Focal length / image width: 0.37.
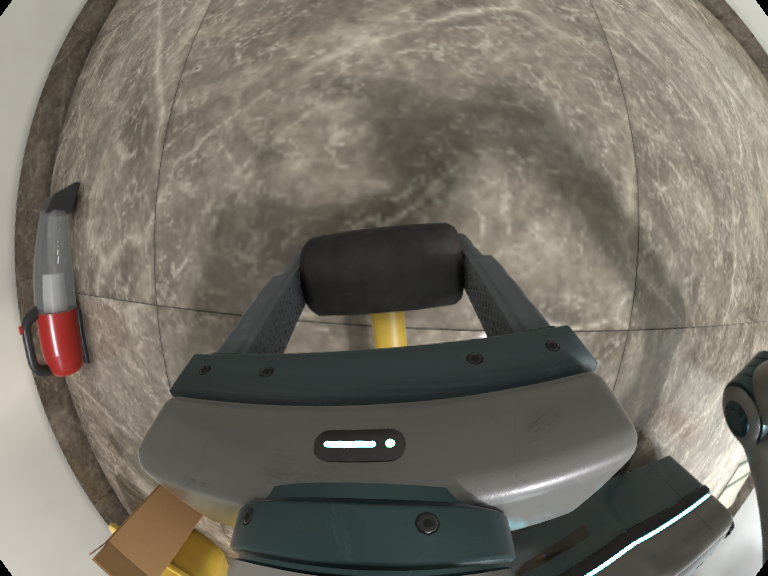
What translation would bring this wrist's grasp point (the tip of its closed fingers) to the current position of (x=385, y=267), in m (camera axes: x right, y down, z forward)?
(0.002, 0.012, -0.044)

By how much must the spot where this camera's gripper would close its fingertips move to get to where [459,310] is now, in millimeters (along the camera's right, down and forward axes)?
(82, 48, 88)

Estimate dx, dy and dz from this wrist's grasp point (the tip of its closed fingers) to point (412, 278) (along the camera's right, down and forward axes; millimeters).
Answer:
(18, 18, -44)

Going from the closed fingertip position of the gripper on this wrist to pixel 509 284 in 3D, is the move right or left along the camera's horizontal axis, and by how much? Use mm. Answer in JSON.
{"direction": "right", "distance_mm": 60}

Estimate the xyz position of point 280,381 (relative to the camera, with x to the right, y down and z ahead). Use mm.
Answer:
(-28, 26, 71)

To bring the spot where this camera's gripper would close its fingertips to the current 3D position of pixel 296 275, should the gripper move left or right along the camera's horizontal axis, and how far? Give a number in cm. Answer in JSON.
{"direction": "left", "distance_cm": 5.2}

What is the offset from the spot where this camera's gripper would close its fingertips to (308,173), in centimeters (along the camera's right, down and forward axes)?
(-8.1, -10.0, 7.7)

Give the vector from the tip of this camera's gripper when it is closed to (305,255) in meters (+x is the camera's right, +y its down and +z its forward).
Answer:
(-0.048, 0.004, -0.036)

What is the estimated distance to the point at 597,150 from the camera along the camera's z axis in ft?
0.85

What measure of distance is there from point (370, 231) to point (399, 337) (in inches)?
2.92

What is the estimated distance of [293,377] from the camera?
0.237 feet

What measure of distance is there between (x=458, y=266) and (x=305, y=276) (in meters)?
0.09

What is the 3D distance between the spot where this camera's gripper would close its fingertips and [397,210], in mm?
97

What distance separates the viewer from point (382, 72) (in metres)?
0.26

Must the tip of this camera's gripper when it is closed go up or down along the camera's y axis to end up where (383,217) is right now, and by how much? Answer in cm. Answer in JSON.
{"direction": "up", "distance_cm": 4.9}

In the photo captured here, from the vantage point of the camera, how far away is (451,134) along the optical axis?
0.885ft

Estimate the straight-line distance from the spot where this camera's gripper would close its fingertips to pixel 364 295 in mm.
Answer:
49

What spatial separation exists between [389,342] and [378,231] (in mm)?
75

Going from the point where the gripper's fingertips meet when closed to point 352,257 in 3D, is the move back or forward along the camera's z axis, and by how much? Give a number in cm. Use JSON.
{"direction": "back", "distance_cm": 4.2}

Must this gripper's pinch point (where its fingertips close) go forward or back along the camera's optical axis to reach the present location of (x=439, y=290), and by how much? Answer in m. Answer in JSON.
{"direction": "back", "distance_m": 0.041}
